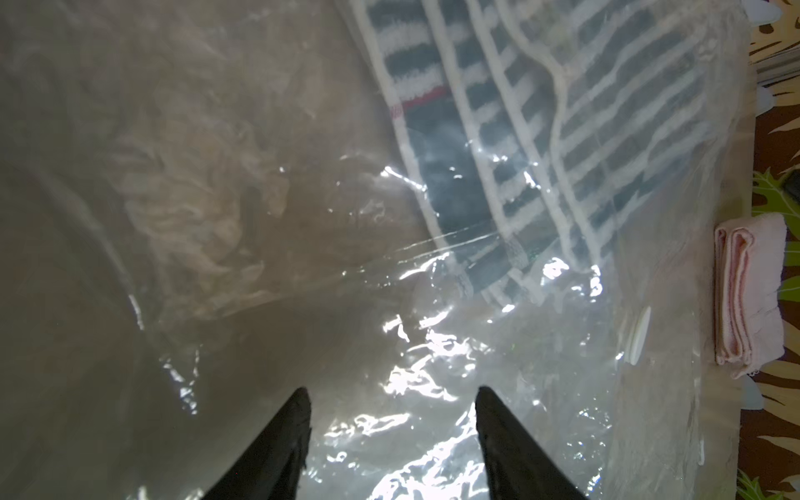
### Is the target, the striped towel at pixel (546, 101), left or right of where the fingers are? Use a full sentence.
To center on the striped towel at pixel (546, 101), the arm must translate right.

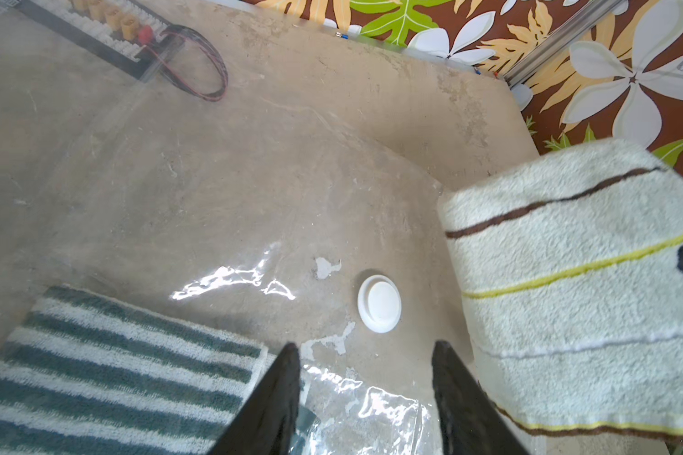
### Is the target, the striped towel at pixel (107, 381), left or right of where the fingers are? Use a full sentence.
To center on the striped towel at pixel (107, 381), the arm must translate left.

